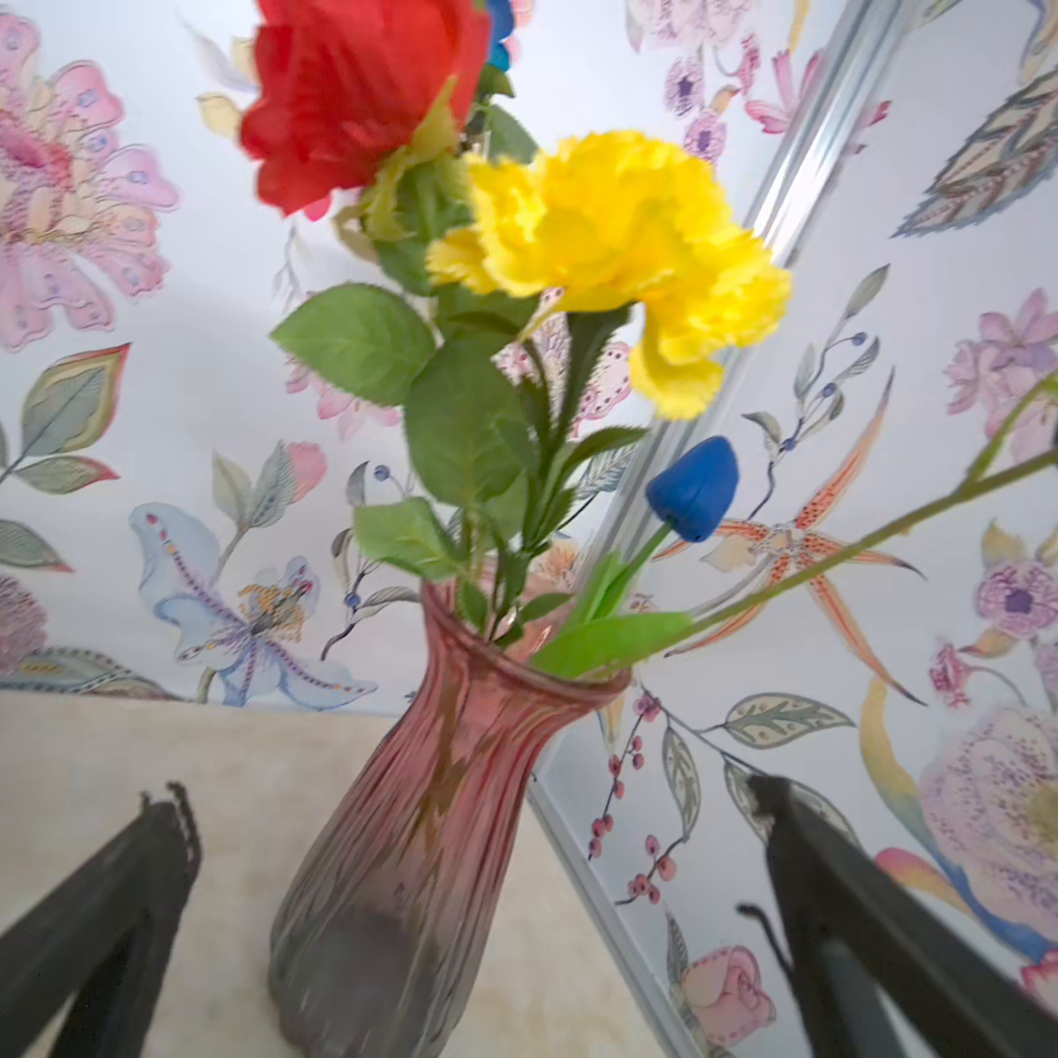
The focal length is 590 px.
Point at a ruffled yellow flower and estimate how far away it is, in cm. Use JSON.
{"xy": [603, 222], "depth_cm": 11.4}
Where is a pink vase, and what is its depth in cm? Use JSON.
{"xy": [380, 931], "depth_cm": 26.0}
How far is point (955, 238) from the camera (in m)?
0.394
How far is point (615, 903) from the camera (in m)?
0.497
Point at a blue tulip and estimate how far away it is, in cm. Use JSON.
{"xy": [691, 494], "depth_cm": 25.3}
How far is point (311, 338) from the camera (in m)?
0.177
